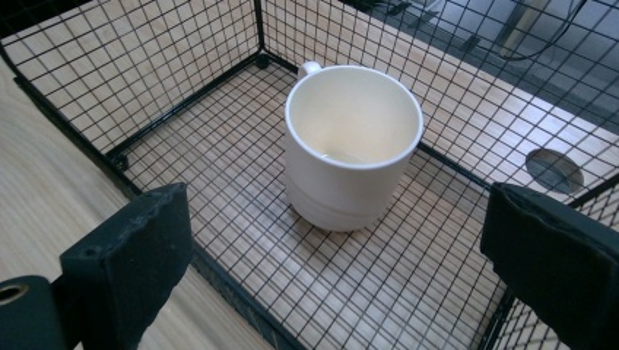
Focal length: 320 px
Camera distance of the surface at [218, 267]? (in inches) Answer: 9.0 inches
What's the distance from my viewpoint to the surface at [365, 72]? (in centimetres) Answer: 20.7 centimetres
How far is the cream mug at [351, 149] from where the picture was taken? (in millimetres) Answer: 270 millimetres
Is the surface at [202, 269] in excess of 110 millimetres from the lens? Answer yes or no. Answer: yes
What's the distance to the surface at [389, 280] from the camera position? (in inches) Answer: 9.0 inches
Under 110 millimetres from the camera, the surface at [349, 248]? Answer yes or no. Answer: no
